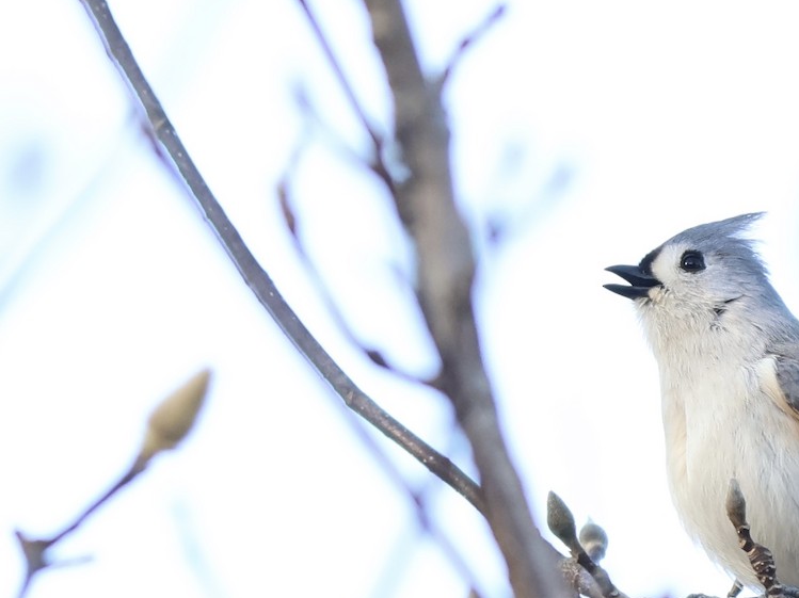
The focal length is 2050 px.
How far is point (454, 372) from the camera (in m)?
0.346
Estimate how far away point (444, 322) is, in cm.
34.6
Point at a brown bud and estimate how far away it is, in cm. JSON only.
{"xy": [173, 418], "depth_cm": 40.9}
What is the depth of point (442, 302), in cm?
34.8
